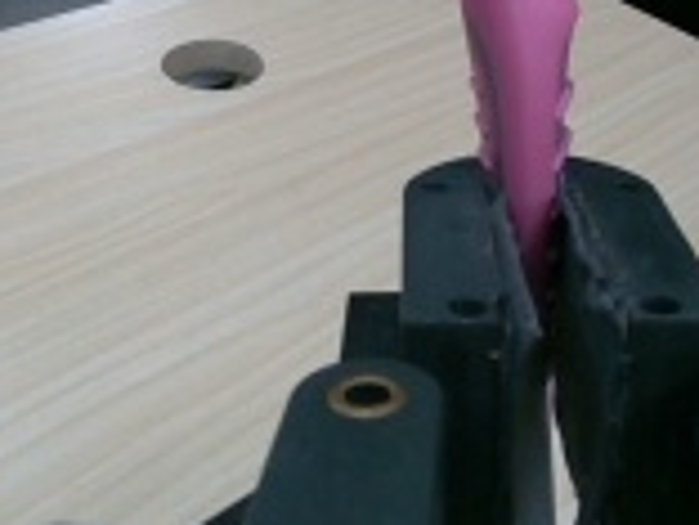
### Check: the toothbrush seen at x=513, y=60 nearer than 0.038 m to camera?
No.

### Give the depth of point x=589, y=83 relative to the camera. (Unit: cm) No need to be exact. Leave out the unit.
51

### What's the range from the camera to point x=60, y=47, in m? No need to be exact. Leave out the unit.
0.49

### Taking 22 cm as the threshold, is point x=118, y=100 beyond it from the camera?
Yes.

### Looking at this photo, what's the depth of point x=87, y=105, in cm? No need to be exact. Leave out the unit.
45

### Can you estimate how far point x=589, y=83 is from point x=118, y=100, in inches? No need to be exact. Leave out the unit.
10

